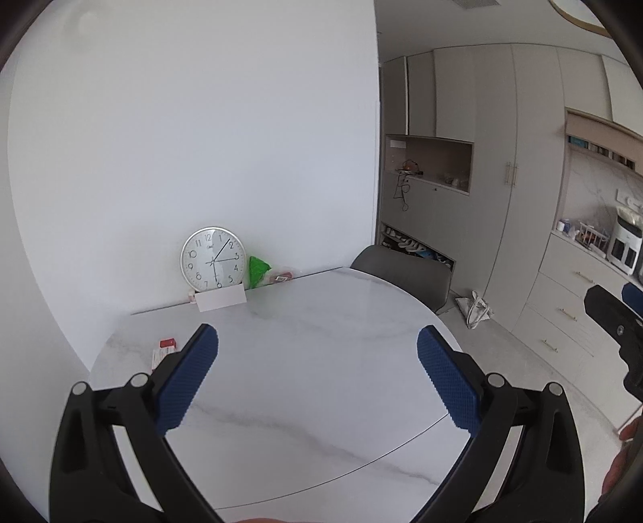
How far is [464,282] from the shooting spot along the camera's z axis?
1.979 metres

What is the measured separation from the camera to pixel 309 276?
1090 mm

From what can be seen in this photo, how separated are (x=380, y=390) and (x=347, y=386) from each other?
89 mm

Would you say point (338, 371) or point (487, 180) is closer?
point (338, 371)

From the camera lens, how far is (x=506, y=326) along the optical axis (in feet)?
5.183

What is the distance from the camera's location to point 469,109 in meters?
1.433

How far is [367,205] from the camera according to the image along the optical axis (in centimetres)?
109.7

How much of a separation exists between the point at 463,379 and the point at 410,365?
2.162 ft

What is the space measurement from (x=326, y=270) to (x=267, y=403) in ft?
2.320

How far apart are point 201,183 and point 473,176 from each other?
1937 mm

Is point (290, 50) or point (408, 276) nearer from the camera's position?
point (290, 50)

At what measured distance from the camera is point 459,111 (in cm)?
152.6

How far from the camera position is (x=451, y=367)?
0.080 m

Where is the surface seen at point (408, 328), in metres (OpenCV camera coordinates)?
(0.305, 0.224, 0.774)

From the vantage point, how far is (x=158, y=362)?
0.604m

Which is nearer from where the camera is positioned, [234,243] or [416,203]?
[234,243]

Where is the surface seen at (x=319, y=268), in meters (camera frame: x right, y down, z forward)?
(0.010, 0.027, 1.132)

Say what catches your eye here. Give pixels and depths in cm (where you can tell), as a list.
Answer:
- white marble table [322, 362]: 67.0 cm
- green wrapper [257, 270]: 95.0 cm
- white card [221, 299]: 87.0 cm
- floor [514, 354]: 137.8 cm
- small red-and-white packet [164, 351]
- round wall clock [212, 260]: 85.8 cm
